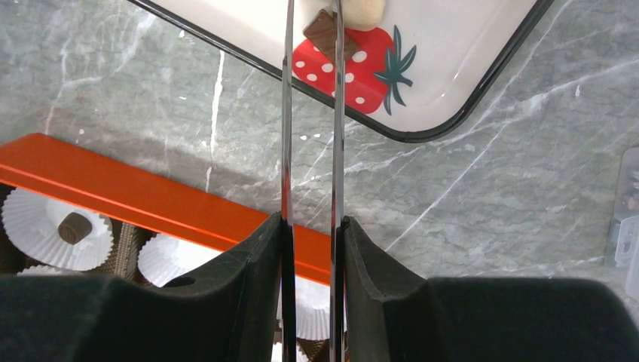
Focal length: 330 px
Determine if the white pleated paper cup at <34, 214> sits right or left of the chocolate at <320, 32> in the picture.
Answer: left
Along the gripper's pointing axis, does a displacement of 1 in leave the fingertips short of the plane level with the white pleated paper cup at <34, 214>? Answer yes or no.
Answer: yes
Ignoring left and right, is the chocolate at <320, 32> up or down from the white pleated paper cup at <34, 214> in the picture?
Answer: up
